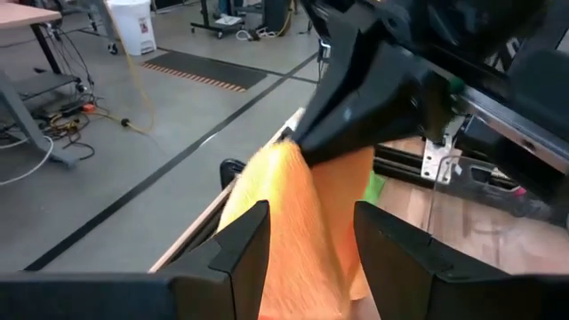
* **fingers-to-hanging cloth located at (302, 223) vertical offset, gripper frame:** Down by 0.015 m.
* **L/R offset from the jaws to the hanging cloth located at (302, 223):** Left by 0.003 m.
* **fingers to the hanging cloth located at (302, 223) forward along the gripper's axis:** 0.017 m.
